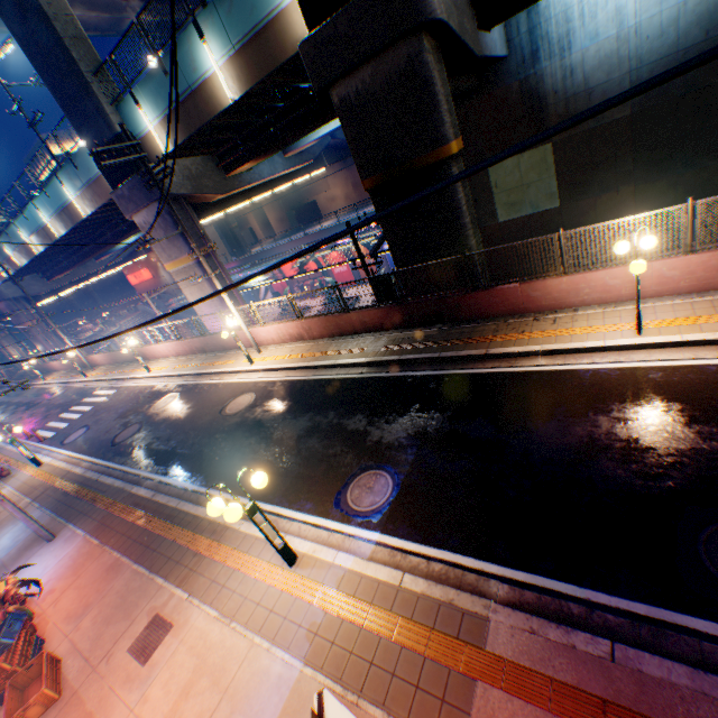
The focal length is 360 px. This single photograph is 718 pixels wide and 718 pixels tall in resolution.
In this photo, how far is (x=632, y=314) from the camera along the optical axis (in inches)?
353

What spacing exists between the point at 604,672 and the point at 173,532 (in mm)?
8799

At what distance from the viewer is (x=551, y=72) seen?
15656mm

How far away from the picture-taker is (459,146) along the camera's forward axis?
1136 centimetres

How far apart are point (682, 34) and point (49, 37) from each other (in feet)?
82.1

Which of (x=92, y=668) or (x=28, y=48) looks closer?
(x=92, y=668)

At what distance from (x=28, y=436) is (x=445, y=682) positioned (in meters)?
26.5

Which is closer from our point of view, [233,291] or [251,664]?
[251,664]

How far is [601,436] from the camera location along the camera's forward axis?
264 inches

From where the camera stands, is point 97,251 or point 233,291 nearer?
point 233,291

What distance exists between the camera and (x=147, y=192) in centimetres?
1745

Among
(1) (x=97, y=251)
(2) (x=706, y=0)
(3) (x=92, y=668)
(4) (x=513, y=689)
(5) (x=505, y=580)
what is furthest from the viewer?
(1) (x=97, y=251)

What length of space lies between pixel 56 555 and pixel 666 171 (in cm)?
2654

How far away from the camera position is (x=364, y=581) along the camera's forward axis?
19.5 feet

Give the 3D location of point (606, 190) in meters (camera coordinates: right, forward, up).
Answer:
(11.82, 17.16, 8.07)

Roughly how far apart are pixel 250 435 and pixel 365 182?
30.9ft

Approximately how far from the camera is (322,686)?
4.95 metres

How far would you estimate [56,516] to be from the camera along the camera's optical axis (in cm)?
1175

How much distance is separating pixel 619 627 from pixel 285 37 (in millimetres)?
16404

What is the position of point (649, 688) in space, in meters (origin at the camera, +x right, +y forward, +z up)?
(3.06, 3.79, -3.48)

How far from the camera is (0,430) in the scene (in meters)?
25.8

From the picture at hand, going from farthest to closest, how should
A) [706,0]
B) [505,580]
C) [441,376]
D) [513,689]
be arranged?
[706,0], [441,376], [505,580], [513,689]

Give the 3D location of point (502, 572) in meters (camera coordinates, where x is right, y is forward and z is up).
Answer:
(2.17, 5.45, -3.25)
